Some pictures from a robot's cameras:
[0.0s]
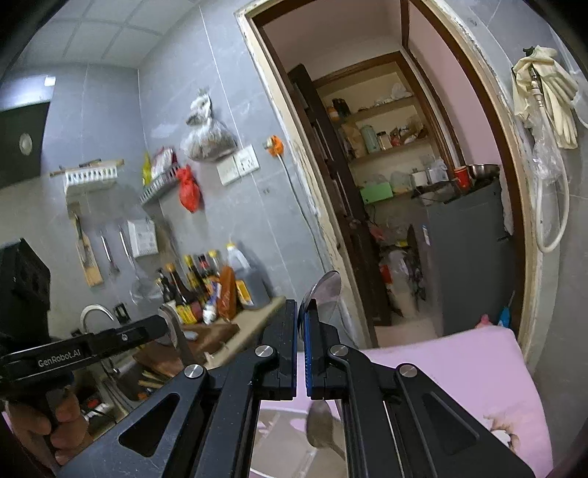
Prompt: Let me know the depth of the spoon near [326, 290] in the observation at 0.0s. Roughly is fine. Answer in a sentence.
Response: The spoon near [326, 290] in the observation at 0.0s is at a depth of 13 cm.

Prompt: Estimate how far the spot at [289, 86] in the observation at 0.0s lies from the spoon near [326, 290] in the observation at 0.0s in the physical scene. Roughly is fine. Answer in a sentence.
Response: The distance of the spoon near [326, 290] in the observation at 0.0s from the spot at [289, 86] in the observation at 0.0s is about 84 cm.

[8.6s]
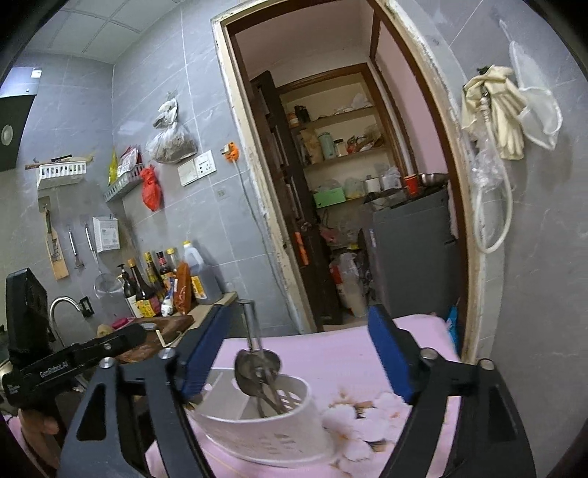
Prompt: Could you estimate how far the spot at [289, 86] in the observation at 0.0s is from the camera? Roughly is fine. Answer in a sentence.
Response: From where the picture was taken, the spot at [289, 86] in the observation at 0.0s is about 69 cm away.

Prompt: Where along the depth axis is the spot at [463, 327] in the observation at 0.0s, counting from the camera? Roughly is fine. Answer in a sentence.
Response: The depth of the spot at [463, 327] in the observation at 0.0s is 92 cm.

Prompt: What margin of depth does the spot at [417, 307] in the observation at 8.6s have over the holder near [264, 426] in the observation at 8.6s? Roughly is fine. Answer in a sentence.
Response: Compared with the holder near [264, 426] in the observation at 8.6s, the spot at [417, 307] in the observation at 8.6s is farther from the lens by 95 cm.

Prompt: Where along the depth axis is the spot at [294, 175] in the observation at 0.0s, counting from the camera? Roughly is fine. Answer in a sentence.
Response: From the lens, the spot at [294, 175] in the observation at 0.0s is about 69 cm away.

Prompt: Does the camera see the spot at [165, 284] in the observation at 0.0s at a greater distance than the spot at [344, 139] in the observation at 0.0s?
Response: No.

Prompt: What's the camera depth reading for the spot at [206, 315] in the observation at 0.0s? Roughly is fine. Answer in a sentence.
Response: The z-distance from the camera to the spot at [206, 315] in the observation at 0.0s is 77 cm.

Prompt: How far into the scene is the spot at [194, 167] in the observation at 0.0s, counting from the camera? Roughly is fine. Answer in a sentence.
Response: The image puts the spot at [194, 167] in the observation at 0.0s at a depth of 83 cm.

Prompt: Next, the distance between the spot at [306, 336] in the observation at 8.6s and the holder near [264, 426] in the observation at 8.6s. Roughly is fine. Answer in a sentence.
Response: The distance separating the spot at [306, 336] in the observation at 8.6s and the holder near [264, 426] in the observation at 8.6s is roughly 30 cm.

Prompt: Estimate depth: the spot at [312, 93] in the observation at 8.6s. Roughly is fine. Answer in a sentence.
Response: The distance between the lens and the spot at [312, 93] in the observation at 8.6s is 176 cm.

